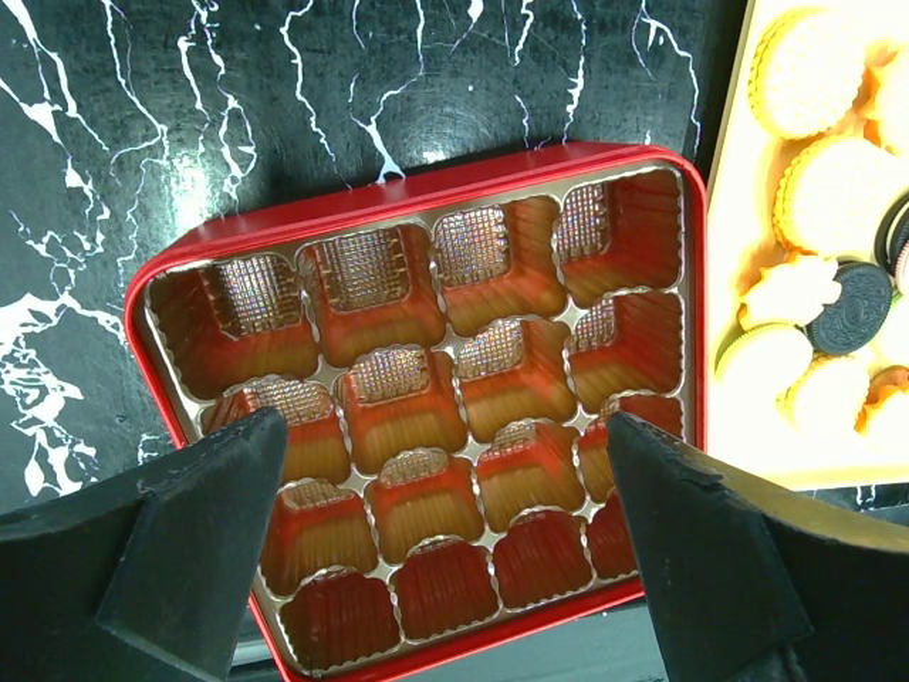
Operator: Not the length, the width: how wide is the orange flower-shaped cookie seen at (x=793, y=290)?
A: 144 mm B: 263 mm C: 43 mm D: 79 mm
Robot: C
Operator: Of the yellow tray seen at (x=759, y=444) and the orange flower-shaped cookie seen at (x=793, y=290), which lies nearer to the camera?
A: the yellow tray B: the orange flower-shaped cookie
Robot: B
Operator: How far away does the black cookie seen at (x=847, y=323) sit from the point where this was shot?
A: 454 mm B: 779 mm C: 1335 mm D: 265 mm
Robot: D
